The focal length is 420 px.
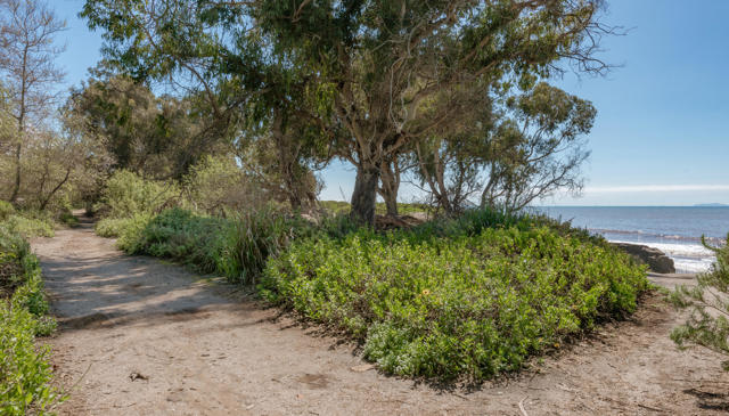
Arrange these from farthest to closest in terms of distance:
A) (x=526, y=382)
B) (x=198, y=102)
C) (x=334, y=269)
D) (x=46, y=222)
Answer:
(x=46, y=222) → (x=198, y=102) → (x=334, y=269) → (x=526, y=382)

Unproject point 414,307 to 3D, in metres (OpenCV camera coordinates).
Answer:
(0.48, 0.97, 4.09)

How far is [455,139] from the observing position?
1770 cm

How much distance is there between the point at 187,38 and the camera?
30.5ft

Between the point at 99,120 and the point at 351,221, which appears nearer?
the point at 351,221

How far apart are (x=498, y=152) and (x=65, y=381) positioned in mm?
17352

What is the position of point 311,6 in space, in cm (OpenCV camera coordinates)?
(-106, -405, 840)

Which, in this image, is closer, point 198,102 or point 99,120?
point 198,102

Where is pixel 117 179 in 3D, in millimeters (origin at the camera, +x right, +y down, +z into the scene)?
(-10799, -1247, 18312)

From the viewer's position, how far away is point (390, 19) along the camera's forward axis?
28.7 feet

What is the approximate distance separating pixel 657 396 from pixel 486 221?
498 centimetres

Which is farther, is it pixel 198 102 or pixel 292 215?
pixel 198 102

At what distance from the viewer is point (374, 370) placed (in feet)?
11.8

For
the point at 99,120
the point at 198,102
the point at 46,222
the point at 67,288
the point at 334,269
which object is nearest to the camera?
the point at 334,269

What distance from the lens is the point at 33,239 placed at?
41.4 feet

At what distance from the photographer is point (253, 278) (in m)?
6.60

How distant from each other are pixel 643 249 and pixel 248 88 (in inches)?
441

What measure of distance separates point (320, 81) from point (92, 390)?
7673 mm

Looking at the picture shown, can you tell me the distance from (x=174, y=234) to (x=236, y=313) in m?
5.29

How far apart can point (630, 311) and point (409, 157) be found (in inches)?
523

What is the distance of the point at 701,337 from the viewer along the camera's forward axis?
2.96 m

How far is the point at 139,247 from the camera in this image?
10.0m

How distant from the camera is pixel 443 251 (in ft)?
18.8
